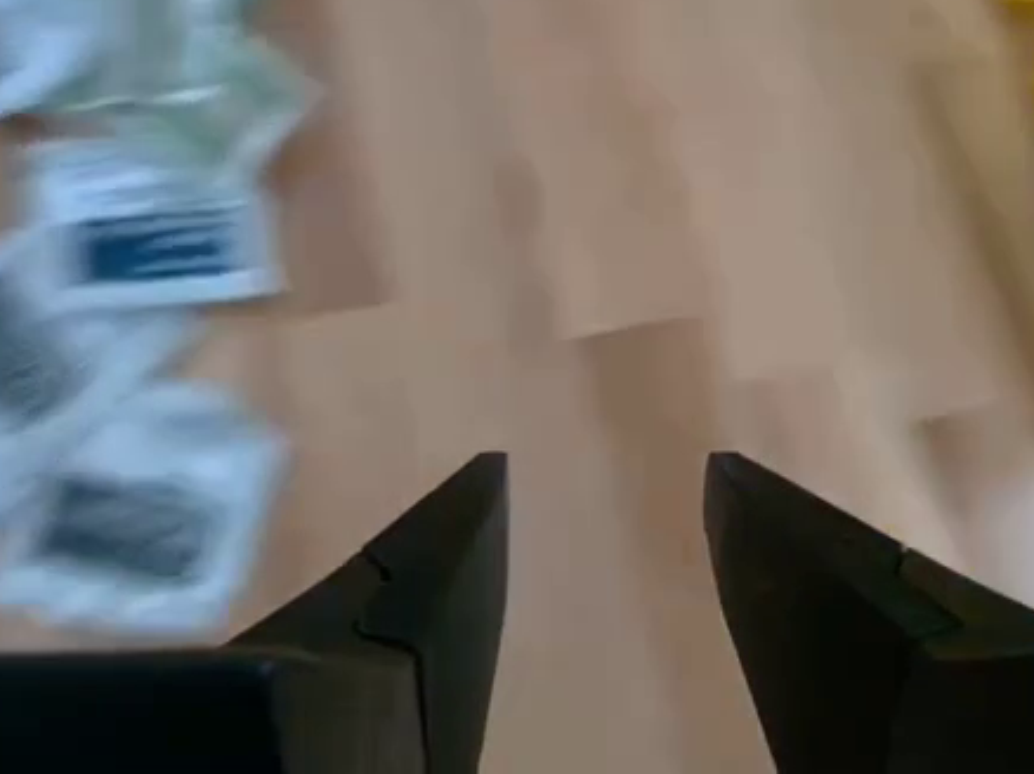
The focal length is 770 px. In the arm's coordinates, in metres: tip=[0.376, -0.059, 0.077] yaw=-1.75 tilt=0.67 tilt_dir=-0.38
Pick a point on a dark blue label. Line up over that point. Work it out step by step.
Dark blue label: at (149, 246)
Going straight down, the gripper lands at: (532, 520)
Error right in the picture ≈ -0.096 m
Error up in the picture ≈ 0.062 m
Picture right, in the arm's axes = (cos(yaw), sin(yaw)) = (cos(-1.75), sin(-1.75)) = (-0.178, -0.984)
Picture up, in the arm's axes = (-sin(yaw), cos(yaw)) = (0.984, -0.178)
Move = error right · picture right + error up · picture up = -0.096 · (-0.178, -0.984) + 0.062 · (0.984, -0.178) = (0.078, 0.083) m
Target = tip + move = (0.376, -0.059) + (0.078, 0.083) = (0.454, 0.024) m
Distance to move = √(0.078² + 0.083²) = 0.114 m
Already lined up (within 0.02 m)? 0.114 ≥ 0.02, so no
